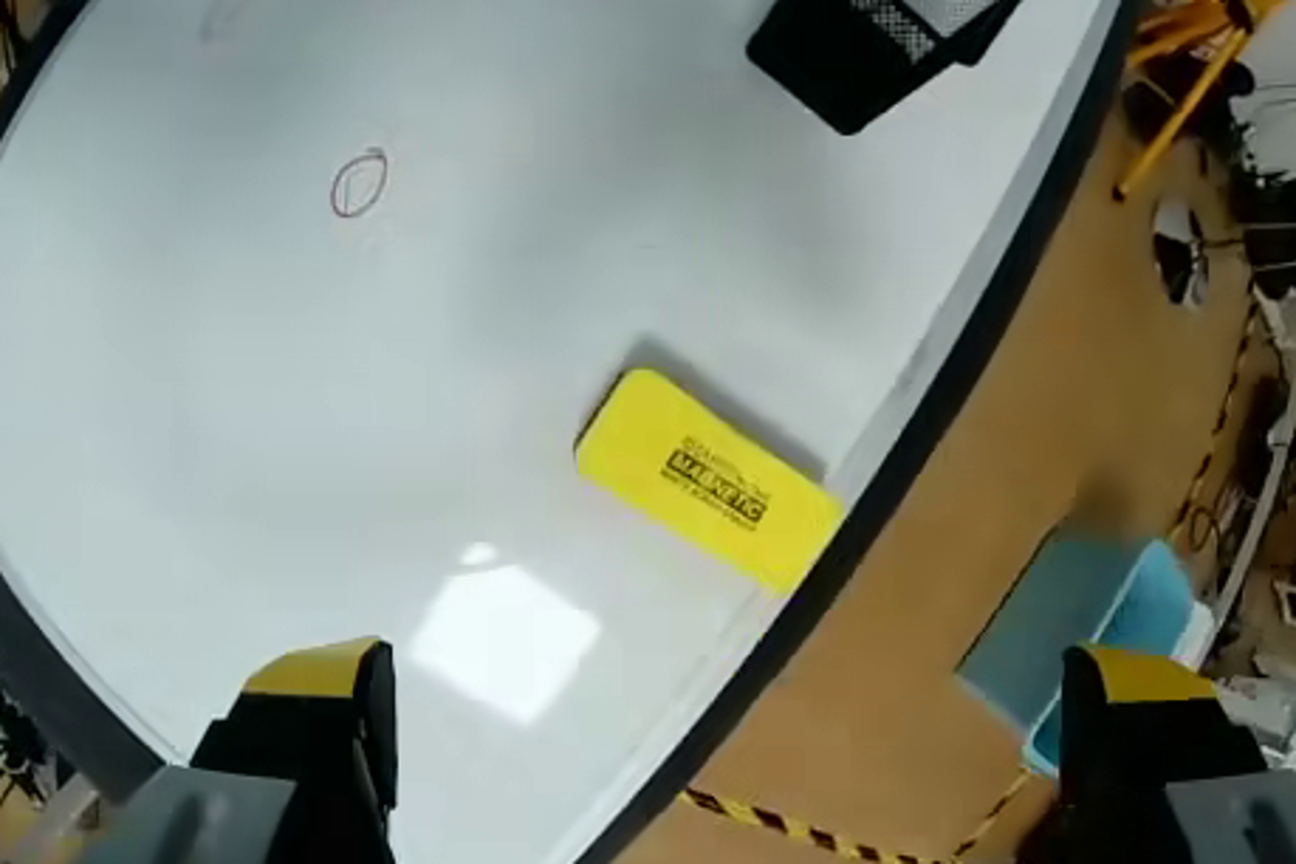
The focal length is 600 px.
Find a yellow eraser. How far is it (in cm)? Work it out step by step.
Pixel: (653, 447)
Endpoints: (677, 529), (741, 433)
Size in the image = sqrt((741 - 677)**2 + (529 - 433)**2) = 115 px
Physical size ~ 4.7 cm
Depth = focal length * physical size / size in the image = 600 * 4.7 / 115 = 24.5 cm
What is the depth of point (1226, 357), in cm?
154.7
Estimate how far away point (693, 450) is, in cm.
23.3
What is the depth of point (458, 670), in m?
0.233
